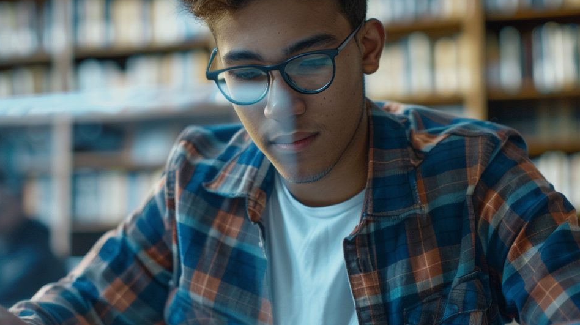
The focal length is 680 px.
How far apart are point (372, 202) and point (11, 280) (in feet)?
1.71

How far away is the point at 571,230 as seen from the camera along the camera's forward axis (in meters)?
0.85

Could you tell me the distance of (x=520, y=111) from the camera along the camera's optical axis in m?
3.03

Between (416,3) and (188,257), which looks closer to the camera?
(188,257)

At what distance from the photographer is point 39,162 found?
27.3 inches

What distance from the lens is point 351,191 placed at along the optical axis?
1111 millimetres

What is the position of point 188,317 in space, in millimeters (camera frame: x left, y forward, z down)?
(159, 1063, 243)

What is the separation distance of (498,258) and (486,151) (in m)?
0.16

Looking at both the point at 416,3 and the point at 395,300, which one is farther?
the point at 416,3

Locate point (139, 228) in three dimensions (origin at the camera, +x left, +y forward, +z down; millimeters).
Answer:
(258, 1158, 113)

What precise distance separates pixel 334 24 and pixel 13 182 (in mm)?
523

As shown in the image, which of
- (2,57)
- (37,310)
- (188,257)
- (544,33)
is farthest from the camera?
(2,57)

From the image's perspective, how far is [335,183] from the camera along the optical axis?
43.9 inches

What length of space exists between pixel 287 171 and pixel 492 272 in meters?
0.32

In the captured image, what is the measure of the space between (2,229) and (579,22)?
9.38 feet

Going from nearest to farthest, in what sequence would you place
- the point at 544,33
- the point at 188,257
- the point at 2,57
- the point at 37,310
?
the point at 37,310
the point at 188,257
the point at 544,33
the point at 2,57

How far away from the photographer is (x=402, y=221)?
1.02 meters

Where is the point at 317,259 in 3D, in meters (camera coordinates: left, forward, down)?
(-0.04, 1.05, 0.15)

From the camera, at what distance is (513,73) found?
2.91 meters

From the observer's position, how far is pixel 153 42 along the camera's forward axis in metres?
3.28

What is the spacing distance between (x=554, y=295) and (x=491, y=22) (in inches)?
94.9

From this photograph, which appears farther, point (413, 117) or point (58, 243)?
point (413, 117)

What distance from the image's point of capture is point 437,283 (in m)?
0.98
